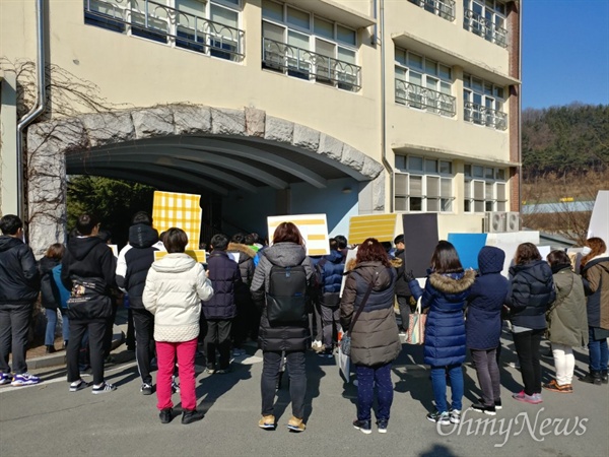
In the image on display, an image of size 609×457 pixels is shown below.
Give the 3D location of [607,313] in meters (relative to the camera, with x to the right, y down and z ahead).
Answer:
(3.72, 1.04, 5.85)

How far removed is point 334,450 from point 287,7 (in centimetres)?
1029

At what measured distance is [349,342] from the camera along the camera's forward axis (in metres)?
4.71

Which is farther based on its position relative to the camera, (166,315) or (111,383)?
(111,383)

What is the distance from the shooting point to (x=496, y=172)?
59.1 ft

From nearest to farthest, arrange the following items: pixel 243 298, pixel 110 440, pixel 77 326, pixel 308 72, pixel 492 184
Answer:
pixel 110 440, pixel 77 326, pixel 243 298, pixel 308 72, pixel 492 184

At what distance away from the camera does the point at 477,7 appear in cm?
1727

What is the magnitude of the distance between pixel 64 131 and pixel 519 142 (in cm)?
1639

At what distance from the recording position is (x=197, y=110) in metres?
9.26

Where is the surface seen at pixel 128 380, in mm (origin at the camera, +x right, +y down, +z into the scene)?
(-2187, 1885, 5914)

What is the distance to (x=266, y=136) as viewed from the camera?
1038cm

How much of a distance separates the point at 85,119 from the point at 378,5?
8.61m

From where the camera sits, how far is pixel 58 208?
763 cm

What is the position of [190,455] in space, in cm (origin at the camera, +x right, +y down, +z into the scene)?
(-96, 191, 400)

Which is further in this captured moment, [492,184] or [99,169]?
[492,184]

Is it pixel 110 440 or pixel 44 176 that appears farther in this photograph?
pixel 44 176

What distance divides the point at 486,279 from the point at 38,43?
24.3ft

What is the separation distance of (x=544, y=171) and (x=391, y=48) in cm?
3072

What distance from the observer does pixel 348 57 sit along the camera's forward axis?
41.6ft

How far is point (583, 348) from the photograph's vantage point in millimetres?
7906

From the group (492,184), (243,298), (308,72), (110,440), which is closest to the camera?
(110,440)

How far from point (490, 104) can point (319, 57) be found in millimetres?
8940

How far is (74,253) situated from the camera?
17.0 ft
